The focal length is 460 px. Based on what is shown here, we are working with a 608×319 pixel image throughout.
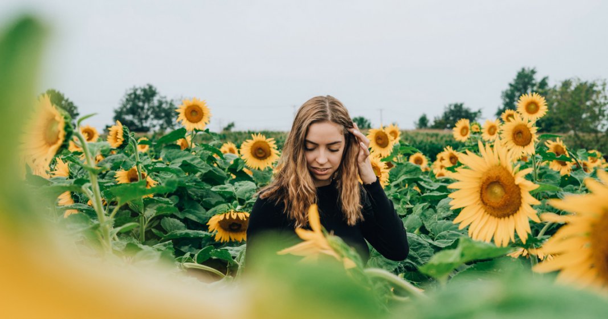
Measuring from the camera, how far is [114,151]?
192 inches

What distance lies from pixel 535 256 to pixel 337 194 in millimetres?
974

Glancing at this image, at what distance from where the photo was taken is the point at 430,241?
2.43 metres

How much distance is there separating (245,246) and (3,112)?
244 centimetres

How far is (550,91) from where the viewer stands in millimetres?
26031

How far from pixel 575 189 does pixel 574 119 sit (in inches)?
906

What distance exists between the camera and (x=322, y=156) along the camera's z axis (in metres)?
2.27

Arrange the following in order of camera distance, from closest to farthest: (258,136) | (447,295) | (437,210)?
(447,295), (437,210), (258,136)

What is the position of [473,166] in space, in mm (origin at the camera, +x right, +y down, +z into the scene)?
(524, 21, 1438)

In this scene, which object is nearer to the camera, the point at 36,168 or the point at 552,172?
the point at 36,168

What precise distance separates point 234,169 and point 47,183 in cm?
283

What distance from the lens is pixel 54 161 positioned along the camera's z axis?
108 inches

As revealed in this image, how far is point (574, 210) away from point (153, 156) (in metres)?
4.80

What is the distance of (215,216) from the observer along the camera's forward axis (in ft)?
9.89

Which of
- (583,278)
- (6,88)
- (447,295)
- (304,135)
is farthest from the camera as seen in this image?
(304,135)

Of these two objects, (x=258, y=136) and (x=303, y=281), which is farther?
(x=258, y=136)

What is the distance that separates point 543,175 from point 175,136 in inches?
122

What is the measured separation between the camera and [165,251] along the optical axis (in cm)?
175

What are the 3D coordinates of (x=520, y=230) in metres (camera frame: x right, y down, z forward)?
(0.62, 0.20, 1.33)

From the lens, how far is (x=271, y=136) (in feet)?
81.7

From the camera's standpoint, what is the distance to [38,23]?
0.73 ft

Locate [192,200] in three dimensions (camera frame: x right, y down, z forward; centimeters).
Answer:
(-84, 31, 350)

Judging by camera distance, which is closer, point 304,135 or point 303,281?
point 303,281
